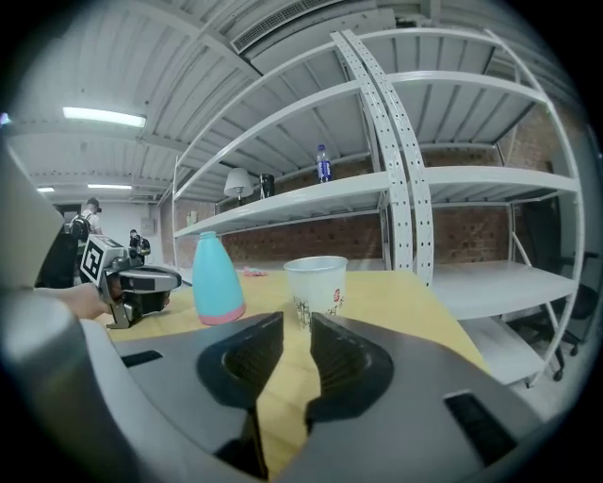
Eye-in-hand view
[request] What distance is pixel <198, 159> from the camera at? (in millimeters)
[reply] about 1277 mm
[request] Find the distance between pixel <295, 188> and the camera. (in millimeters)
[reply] about 1257 mm
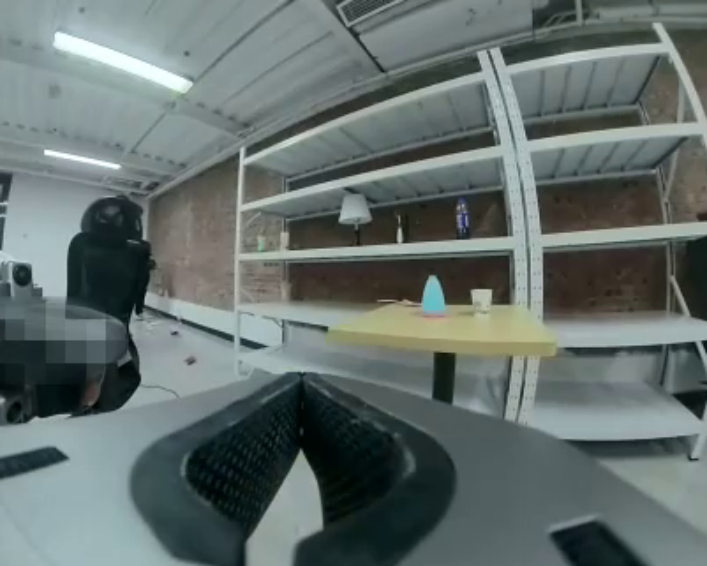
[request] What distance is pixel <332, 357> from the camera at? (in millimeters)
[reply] about 2214 mm
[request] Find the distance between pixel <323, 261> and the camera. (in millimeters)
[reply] about 2443 mm
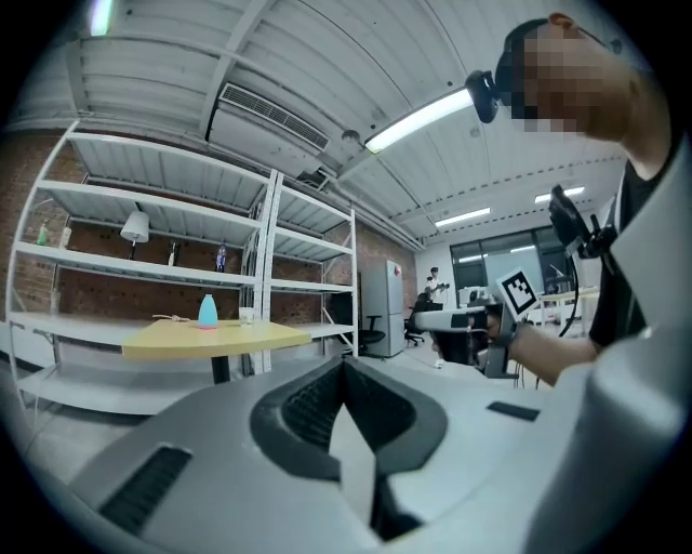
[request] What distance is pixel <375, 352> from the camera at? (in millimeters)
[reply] about 2357 mm
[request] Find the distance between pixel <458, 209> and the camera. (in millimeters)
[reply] about 3163 mm
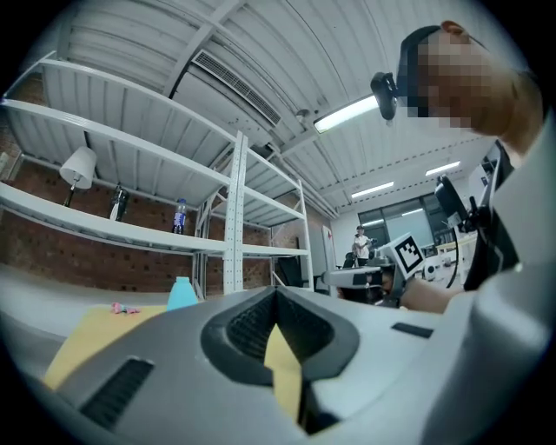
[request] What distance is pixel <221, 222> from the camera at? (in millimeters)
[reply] about 1422 mm
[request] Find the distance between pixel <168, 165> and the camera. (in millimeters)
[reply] about 614 mm
